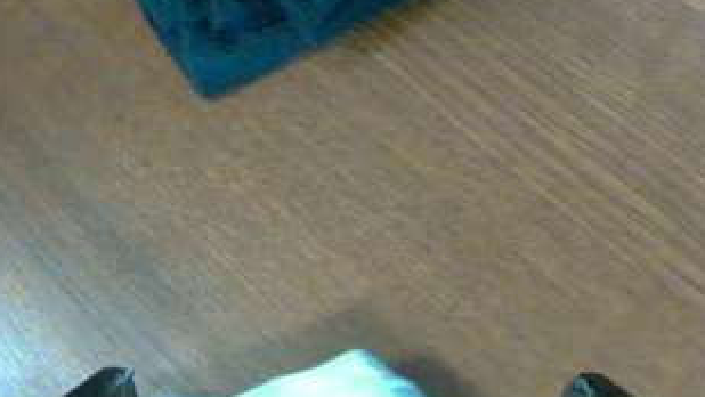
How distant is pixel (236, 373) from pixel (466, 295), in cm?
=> 9.5
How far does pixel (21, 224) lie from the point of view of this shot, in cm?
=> 33.7
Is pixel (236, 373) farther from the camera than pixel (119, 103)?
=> Nope
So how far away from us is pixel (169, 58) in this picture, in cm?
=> 35.1
